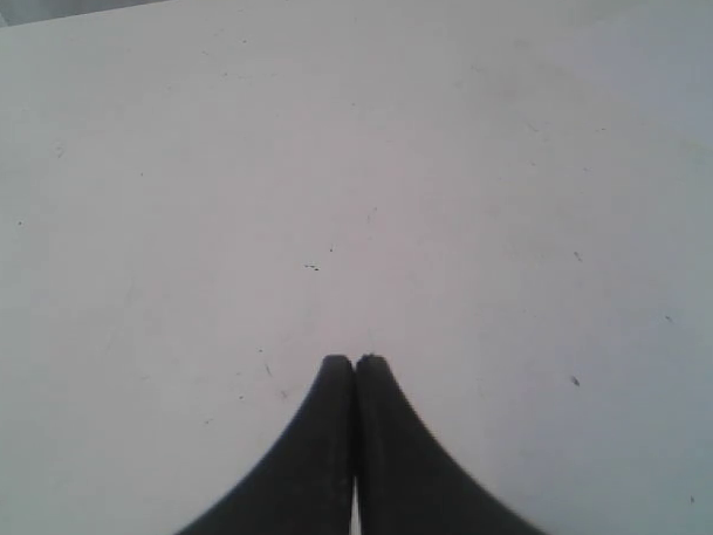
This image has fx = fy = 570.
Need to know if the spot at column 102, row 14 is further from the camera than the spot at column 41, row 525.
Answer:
Yes.
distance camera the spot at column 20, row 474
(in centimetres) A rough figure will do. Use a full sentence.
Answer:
Relative to the camera, the spot at column 20, row 474 sits at a depth of 27 cm.
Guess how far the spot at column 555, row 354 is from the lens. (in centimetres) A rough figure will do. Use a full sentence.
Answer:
The spot at column 555, row 354 has a depth from the camera of 27 cm.
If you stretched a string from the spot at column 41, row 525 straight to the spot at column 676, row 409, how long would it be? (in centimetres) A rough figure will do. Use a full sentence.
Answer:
Going straight from the spot at column 41, row 525 to the spot at column 676, row 409 covers 28 cm.
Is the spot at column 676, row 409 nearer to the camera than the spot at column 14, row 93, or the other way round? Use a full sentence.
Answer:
Of the spot at column 676, row 409 and the spot at column 14, row 93, the one nearer the lens is the spot at column 676, row 409.
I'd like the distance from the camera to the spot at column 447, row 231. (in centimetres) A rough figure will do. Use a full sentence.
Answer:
From where the picture was taken, the spot at column 447, row 231 is about 33 cm away.
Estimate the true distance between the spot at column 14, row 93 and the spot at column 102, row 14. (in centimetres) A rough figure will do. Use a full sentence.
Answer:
The distance from the spot at column 14, row 93 to the spot at column 102, row 14 is 16 cm.
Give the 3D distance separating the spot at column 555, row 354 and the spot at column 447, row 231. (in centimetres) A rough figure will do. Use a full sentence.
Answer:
In the real scene, the spot at column 555, row 354 and the spot at column 447, row 231 are separated by 9 cm, point to point.
